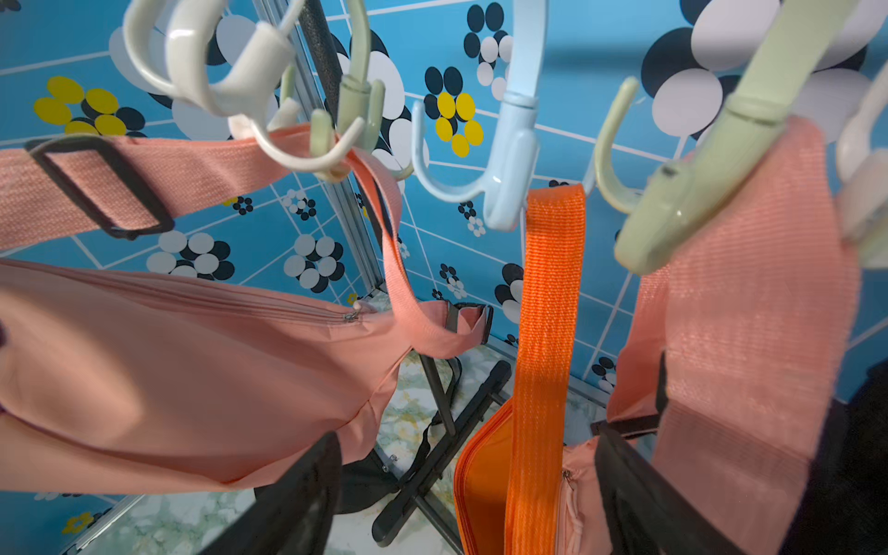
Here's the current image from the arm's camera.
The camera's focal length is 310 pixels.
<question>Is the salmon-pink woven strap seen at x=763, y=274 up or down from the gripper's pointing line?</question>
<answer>up</answer>
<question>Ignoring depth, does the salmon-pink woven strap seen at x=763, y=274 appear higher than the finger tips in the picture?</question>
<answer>yes</answer>
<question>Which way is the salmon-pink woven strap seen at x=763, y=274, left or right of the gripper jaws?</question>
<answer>right</answer>
